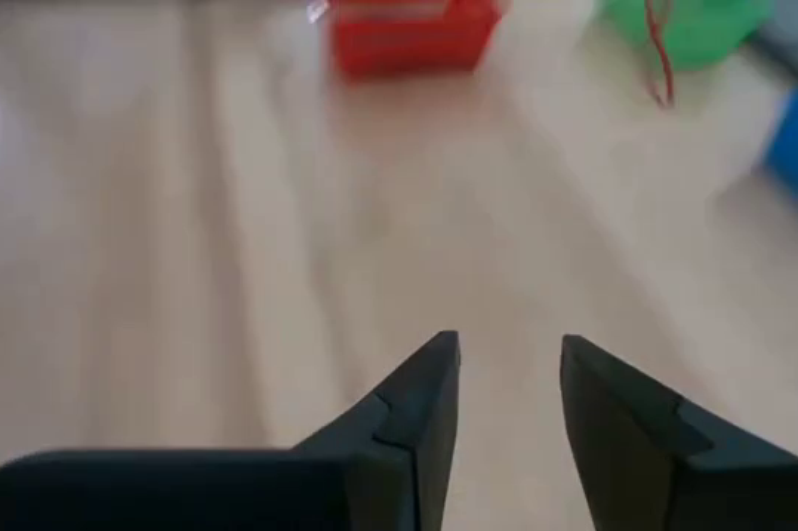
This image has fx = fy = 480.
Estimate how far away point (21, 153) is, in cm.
31.5
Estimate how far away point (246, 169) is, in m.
0.329
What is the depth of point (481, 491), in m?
0.224
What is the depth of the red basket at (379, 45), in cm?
39.3
